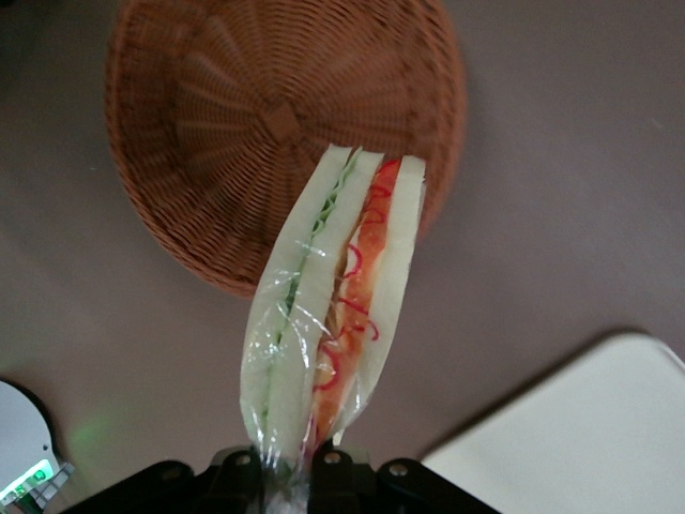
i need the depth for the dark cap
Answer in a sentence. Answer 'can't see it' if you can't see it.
can't see it
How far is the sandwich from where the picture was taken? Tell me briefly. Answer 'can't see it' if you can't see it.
About 13.7 centimetres.
